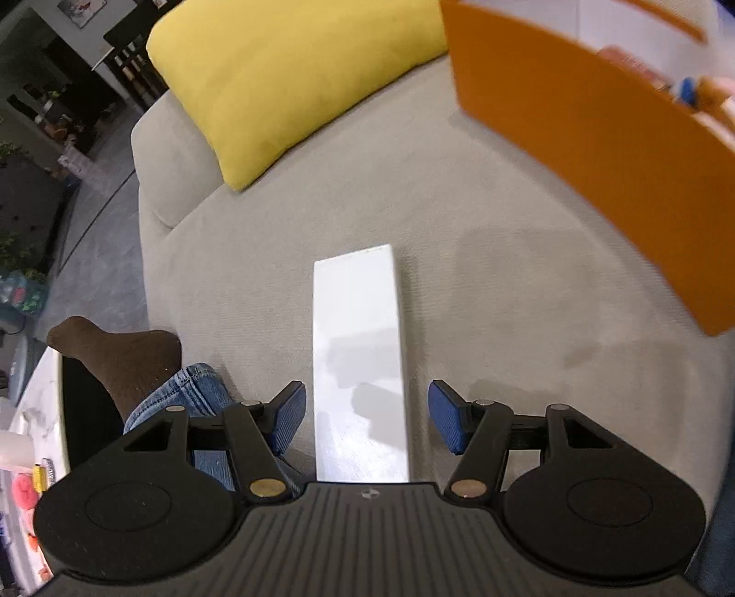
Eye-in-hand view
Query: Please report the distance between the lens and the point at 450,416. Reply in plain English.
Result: In this image, the depth of the point at 450,416 is roughly 11.0 cm.
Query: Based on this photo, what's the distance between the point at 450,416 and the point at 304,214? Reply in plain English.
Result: The estimated distance from the point at 304,214 to the point at 450,416 is 23.7 cm.
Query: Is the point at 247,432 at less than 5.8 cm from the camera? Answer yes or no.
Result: no
